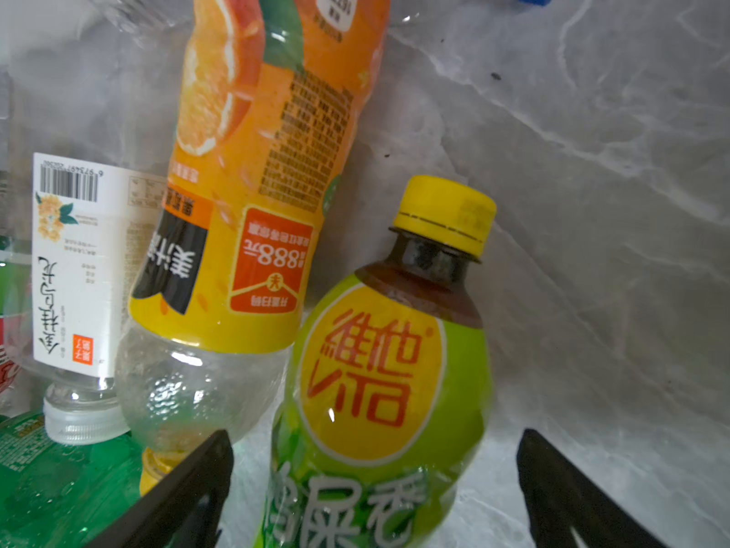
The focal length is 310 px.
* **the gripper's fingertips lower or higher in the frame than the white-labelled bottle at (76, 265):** lower
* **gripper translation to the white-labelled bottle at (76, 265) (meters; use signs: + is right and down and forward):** [-0.115, -0.035, 0.049]
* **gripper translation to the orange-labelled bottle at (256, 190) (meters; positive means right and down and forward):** [-0.035, -0.066, 0.035]
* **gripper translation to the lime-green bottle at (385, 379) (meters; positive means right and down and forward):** [0.004, -0.029, -0.003]
